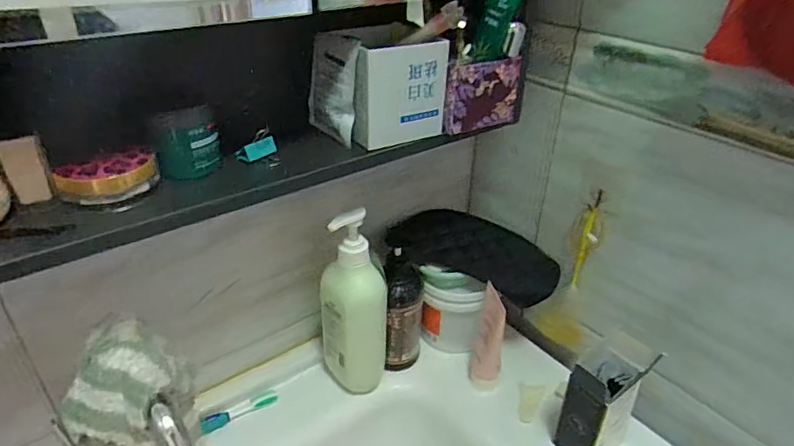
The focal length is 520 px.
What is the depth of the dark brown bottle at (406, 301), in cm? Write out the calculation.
Endpoints: (401, 247), (403, 369)
Real span ≈ 16.4 cm
Span in the image = √((403 - 401)² + (369 - 247)²) = 122 px
Distance from the camera = focal length · real span / span in the image = 520 · 16.4 / 122 = 69.9 cm
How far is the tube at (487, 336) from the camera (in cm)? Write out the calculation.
Endpoints: (497, 291), (480, 389)
Real span ≈ 13.0 cm
Span in the image = √((497 - 480)² + (389 - 291)²) = 99 px
Distance from the camera = focal length · real span / span in the image = 520 · 13.0 / 99 = 68.3 cm
